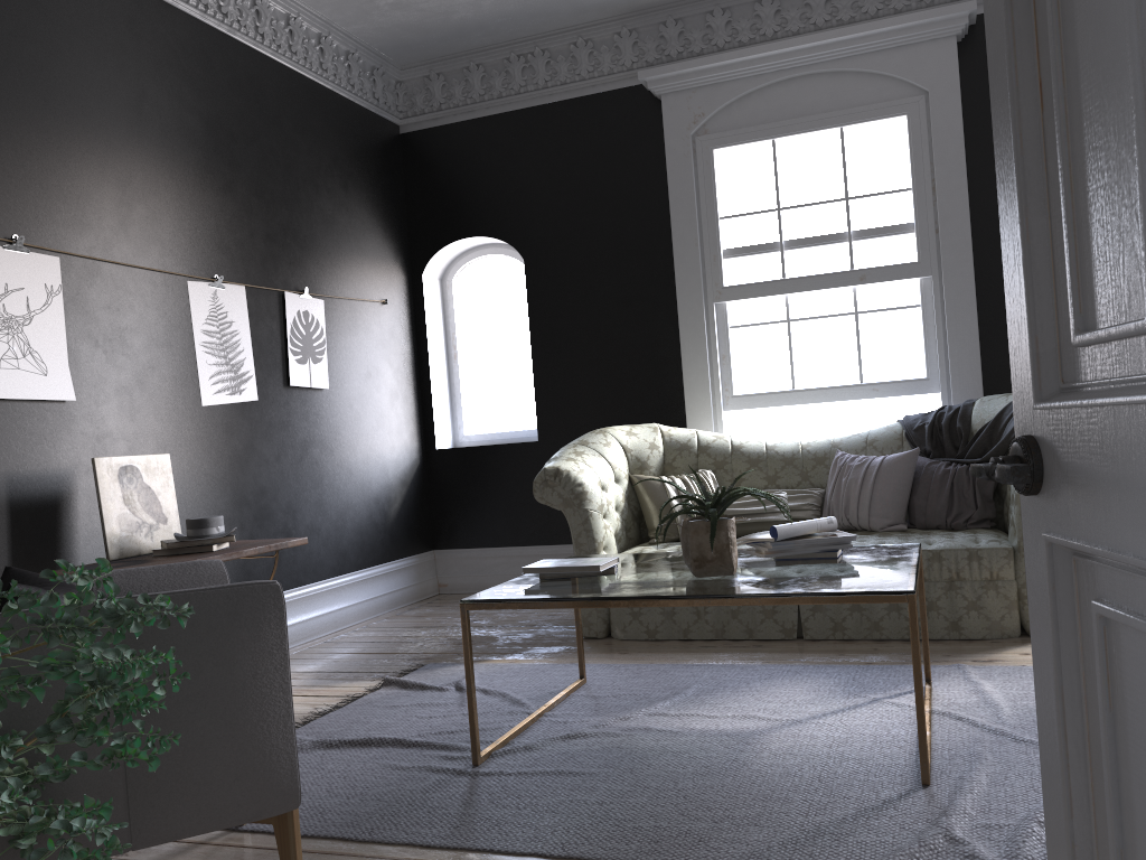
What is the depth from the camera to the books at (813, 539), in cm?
370.9
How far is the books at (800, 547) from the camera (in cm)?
372.6
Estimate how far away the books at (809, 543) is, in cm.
371.3
